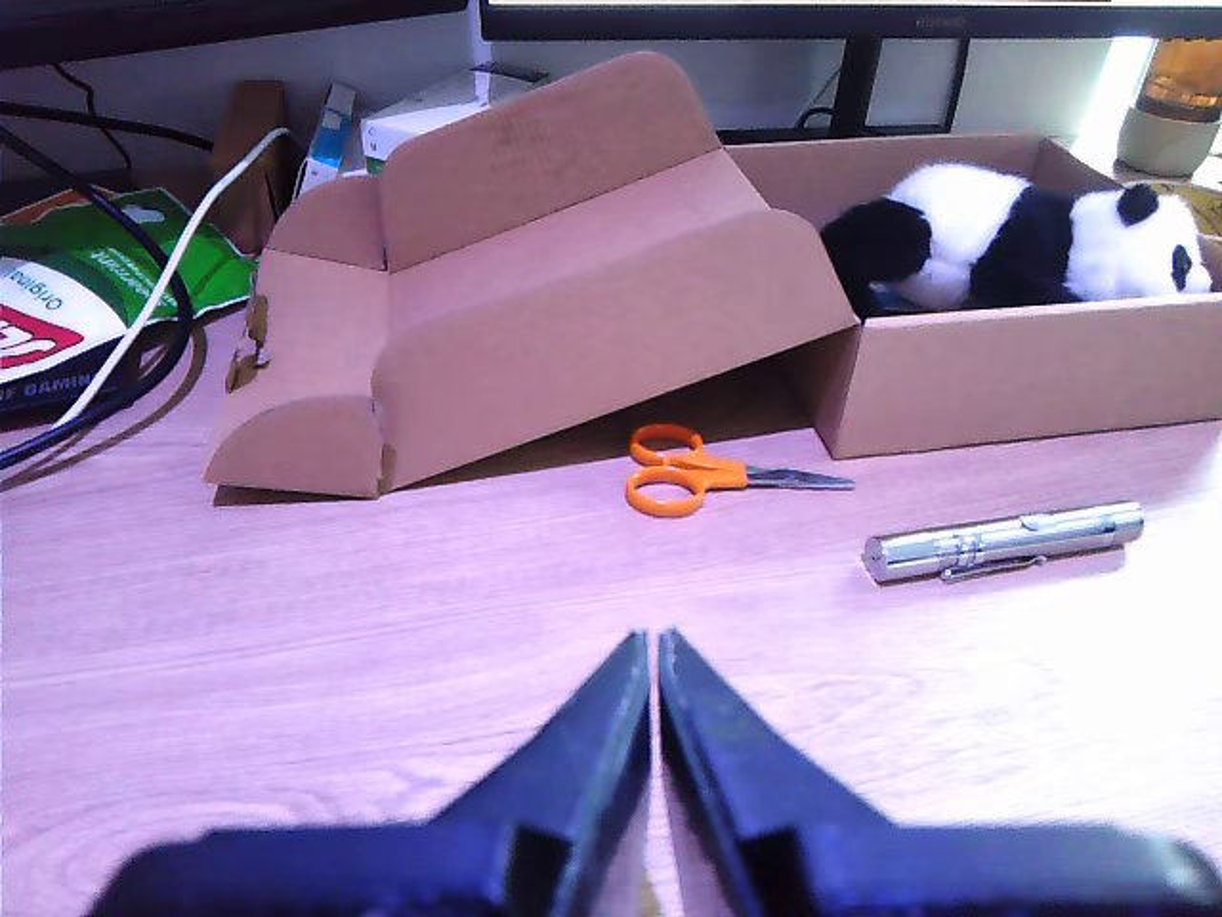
**Question:** Need to know how long the silver flashlight is before moving on. Round it. Use a full sentence.
**Answer:** The maximum extent of the silver flashlight is roughly 11 cm.

**Question:** Guess how far the silver flashlight is from the lens. Round it. Use a full sentence.
**Answer:** The estimated depth of the silver flashlight from the camera is 32 cm.

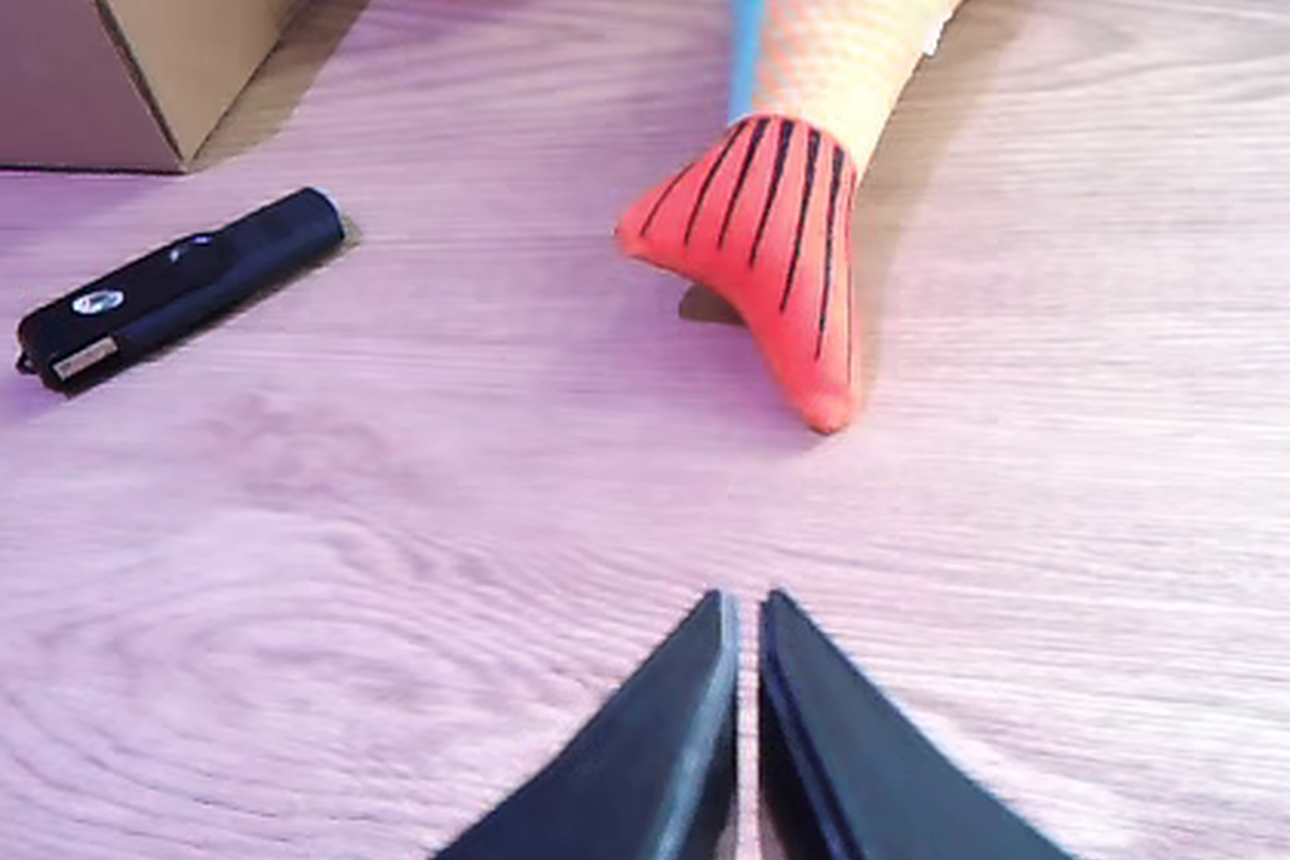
**Question:** Need to know how long the black USB stick is before moving on. Round it. Use a full sentence.
**Answer:** The maximum extent of the black USB stick is roughly 7 cm.

**Question:** Guess how far the black USB stick is from the lens. Round it. Use a full sentence.
**Answer:** The estimated depth of the black USB stick from the camera is 30 cm.

